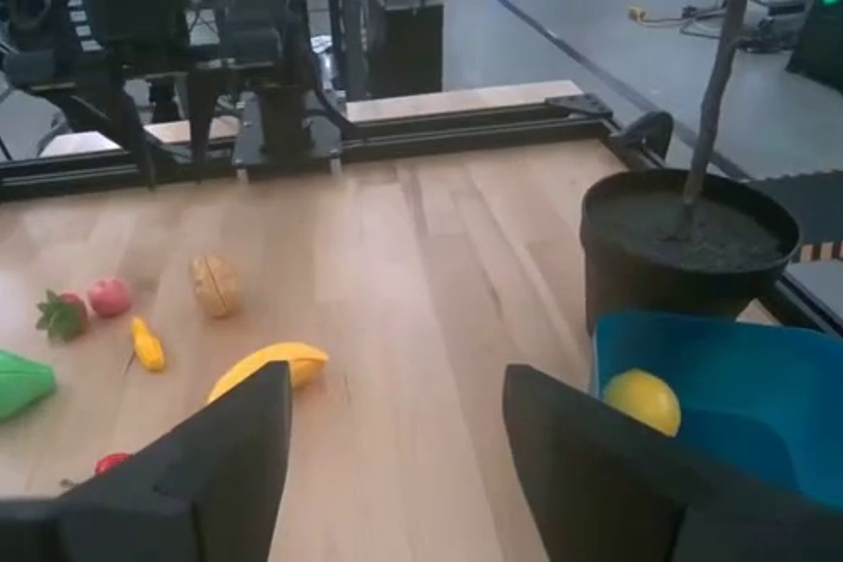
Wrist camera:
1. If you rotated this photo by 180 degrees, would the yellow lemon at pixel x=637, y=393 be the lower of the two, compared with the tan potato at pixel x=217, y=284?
No
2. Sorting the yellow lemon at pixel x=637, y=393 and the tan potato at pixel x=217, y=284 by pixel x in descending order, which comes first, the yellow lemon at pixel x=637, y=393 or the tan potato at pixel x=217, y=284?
The yellow lemon
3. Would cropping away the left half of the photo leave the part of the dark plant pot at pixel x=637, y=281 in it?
Yes
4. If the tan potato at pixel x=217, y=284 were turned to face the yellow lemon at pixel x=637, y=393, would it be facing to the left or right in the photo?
Right
